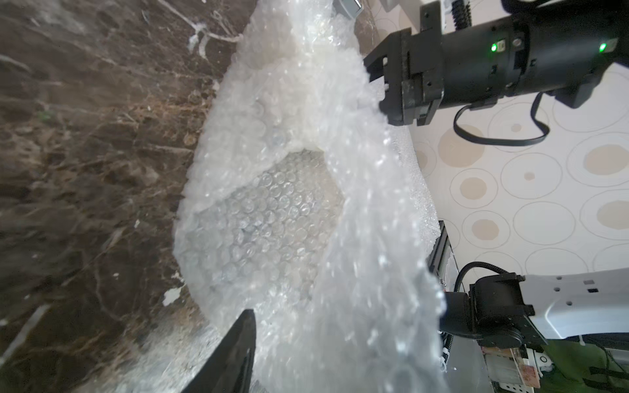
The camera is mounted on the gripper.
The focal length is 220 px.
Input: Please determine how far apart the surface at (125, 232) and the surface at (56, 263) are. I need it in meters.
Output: about 0.027 meters
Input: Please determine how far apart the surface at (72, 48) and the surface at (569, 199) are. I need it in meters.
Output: about 0.812 meters
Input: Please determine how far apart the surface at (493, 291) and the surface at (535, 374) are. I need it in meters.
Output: about 0.561 meters
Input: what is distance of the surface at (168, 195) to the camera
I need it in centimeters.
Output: about 14.0 centimeters
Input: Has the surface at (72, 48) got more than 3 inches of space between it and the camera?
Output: yes
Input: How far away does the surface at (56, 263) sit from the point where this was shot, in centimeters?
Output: about 10.1 centimeters
